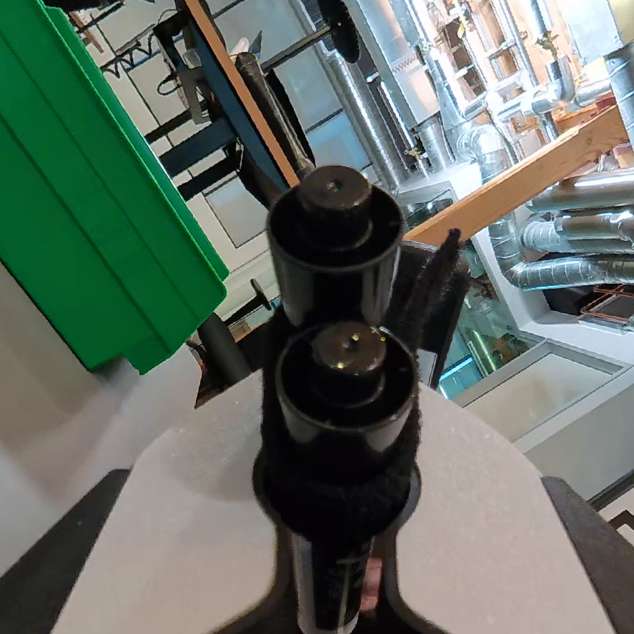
Please report the distance between the lens and the point at [260, 128]. Round it.
Roughly 176 centimetres.
How far is the point at [206, 418] from me, looking through this camera? Round it.
Roughly 11 centimetres.
Distance of the point at [514, 10] from the lens? Round it.
Roughly 422 centimetres.
I want to know how far the point at [560, 430] is from the camera. Round it.
Roughly 310 centimetres.
In terms of distance to the camera, which is greater: the point at [285, 623] or the point at [4, 324]?
The point at [4, 324].
